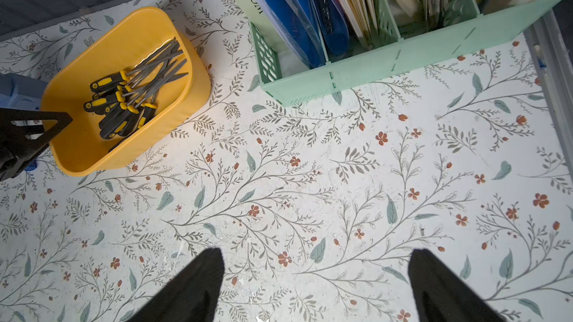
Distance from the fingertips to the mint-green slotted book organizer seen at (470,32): 27.7 cm.
